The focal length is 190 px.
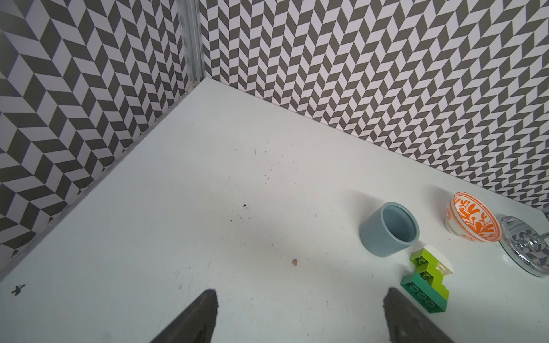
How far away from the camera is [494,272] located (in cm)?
42.7

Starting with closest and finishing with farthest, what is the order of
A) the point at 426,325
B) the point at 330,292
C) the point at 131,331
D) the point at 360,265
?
1. the point at 426,325
2. the point at 131,331
3. the point at 330,292
4. the point at 360,265

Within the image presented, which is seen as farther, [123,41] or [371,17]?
[371,17]

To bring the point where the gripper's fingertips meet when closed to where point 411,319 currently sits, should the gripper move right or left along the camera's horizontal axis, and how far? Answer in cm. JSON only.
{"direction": "right", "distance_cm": 4.4}

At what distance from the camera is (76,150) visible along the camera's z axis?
0.299m

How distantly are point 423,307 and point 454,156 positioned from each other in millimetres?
447

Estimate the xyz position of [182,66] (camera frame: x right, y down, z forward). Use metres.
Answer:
(-0.275, -0.278, 0.480)

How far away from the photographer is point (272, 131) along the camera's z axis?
0.489m

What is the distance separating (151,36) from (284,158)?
1.107 ft

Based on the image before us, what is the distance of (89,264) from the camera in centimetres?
24.9

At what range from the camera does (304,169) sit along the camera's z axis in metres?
0.444

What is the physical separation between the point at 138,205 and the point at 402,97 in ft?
1.993

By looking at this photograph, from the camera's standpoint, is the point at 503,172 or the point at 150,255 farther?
the point at 503,172

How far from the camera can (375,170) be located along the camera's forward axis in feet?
1.699

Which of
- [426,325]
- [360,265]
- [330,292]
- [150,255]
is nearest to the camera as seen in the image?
[426,325]

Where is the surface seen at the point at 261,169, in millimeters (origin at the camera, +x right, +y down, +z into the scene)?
(-63, -30, 410)

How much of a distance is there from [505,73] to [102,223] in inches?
31.47

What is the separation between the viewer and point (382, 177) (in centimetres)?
50.9

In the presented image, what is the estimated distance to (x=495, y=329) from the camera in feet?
1.147

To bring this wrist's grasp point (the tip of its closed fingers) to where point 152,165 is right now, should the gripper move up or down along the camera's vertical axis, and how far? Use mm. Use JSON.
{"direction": "up", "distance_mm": 82}

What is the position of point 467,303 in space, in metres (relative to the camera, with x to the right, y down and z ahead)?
(0.338, 0.213, 0.365)

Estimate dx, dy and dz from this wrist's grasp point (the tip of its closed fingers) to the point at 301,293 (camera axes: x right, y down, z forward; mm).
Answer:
(15, 107, 203)

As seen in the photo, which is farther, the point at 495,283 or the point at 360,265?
the point at 495,283

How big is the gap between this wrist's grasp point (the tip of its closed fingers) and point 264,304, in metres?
0.216

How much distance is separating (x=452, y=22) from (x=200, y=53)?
22.05 inches

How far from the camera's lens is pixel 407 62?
43.4 centimetres

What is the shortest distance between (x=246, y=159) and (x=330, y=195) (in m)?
0.198
